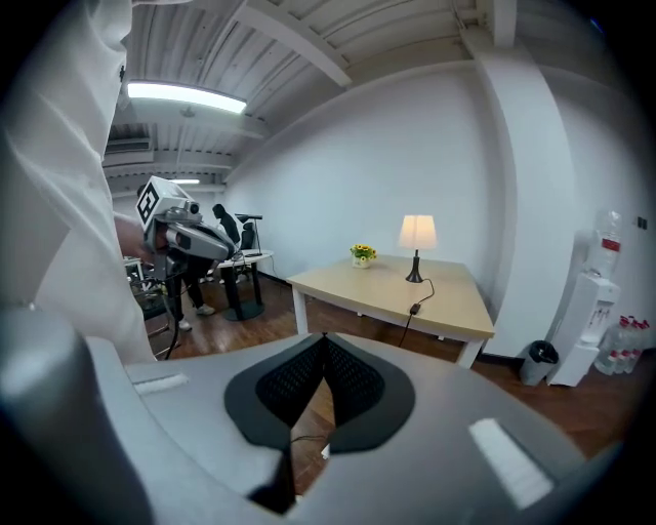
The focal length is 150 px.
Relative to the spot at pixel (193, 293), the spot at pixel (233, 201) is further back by 1.95m.
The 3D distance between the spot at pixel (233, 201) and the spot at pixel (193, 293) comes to 2.81m.
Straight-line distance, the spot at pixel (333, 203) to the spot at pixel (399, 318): 1.48m.
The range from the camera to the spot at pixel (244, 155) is 2.69m.
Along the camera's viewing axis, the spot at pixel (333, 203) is 1.71m out.
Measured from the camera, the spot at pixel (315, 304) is 1.95m away.
